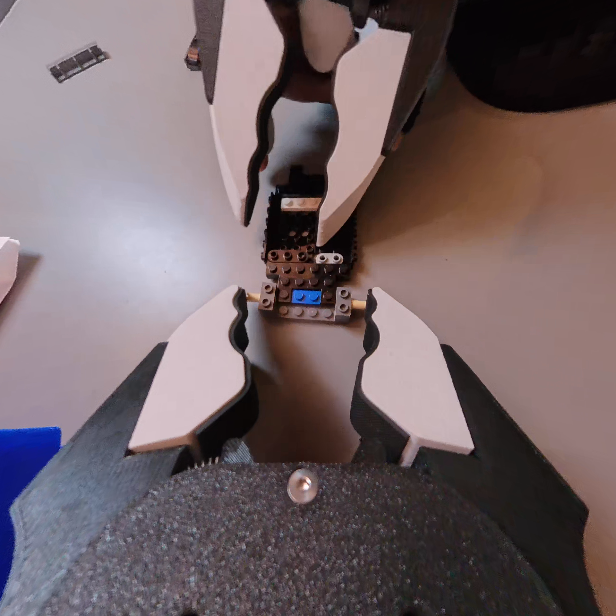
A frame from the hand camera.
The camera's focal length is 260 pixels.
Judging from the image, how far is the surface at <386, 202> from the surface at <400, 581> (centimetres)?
Roughly 17.1 centimetres in a straight line.
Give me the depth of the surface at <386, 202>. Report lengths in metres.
Looks like 0.166 metres.
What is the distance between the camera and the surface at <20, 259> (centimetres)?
About 17.6 centimetres.
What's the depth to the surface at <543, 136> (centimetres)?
About 17.0 centimetres.
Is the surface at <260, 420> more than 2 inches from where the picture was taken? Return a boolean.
true
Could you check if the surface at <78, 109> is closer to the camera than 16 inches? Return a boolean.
true
